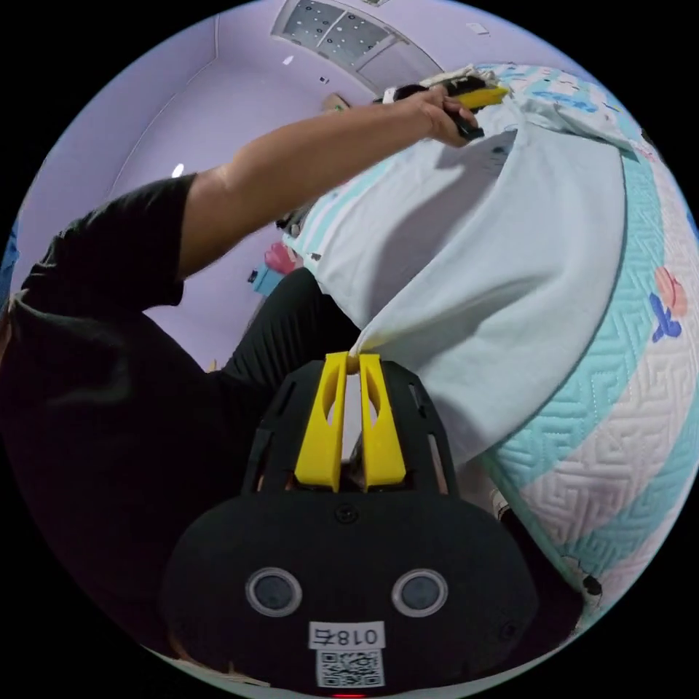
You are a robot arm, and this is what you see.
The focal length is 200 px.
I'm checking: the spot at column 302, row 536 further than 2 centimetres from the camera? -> yes
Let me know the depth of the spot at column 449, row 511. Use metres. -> 0.043
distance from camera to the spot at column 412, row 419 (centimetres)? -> 7.8
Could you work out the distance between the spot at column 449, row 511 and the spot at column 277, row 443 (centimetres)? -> 6.1
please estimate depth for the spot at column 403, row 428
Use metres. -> 0.074
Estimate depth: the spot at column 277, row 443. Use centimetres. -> 6.8
